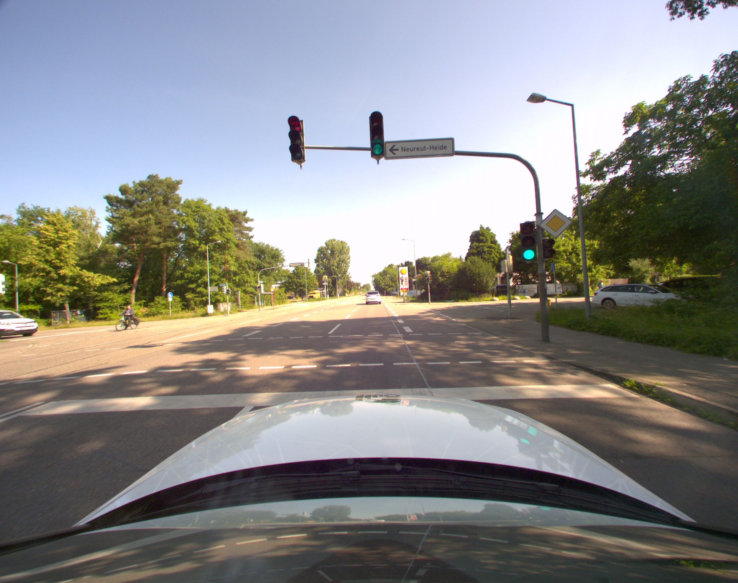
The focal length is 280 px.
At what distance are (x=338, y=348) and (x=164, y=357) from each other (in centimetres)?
455

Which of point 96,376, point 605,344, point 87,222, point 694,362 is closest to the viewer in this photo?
point 694,362

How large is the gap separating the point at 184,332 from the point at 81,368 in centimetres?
745

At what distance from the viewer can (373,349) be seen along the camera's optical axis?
24.1ft

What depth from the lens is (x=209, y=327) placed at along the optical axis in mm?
16327

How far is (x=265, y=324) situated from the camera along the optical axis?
14908 millimetres

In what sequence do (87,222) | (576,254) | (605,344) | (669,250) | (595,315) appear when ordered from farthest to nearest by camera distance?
(87,222) > (576,254) > (669,250) > (595,315) > (605,344)

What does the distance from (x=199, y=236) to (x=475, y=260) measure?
115 ft

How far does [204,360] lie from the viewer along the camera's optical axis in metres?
6.55

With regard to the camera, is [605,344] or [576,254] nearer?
[605,344]

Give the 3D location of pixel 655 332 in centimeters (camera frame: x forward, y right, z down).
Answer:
(720, 733, 111)

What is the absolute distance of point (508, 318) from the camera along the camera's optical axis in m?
14.0

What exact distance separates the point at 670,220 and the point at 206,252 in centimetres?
4326

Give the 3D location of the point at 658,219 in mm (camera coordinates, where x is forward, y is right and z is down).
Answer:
(12580, 12960, -3163)

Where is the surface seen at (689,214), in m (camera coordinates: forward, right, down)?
(10.83, 12.35, -2.91)

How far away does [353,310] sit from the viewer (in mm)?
23158

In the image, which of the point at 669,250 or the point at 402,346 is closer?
the point at 402,346

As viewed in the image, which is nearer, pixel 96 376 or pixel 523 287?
pixel 96 376

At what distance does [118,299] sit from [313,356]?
38.1 m

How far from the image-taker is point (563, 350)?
6.77m

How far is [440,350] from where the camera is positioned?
7181mm

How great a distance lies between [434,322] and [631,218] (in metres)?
13.9

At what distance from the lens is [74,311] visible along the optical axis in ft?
103
